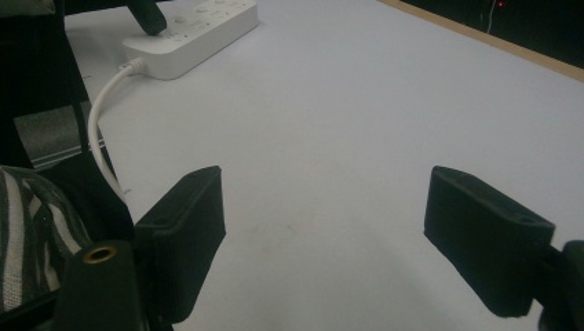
quick check: pixel (236, 105) or the power strip at pixel (200, 32) closer to cam?
pixel (236, 105)
quick check: pixel (525, 95) or pixel (148, 164) closer to cam?
pixel (148, 164)
quick check: pixel (152, 142) or pixel (66, 40) closer to cam?
pixel (152, 142)
quick check: pixel (565, 122) or pixel (528, 164) closer to cam?
pixel (528, 164)
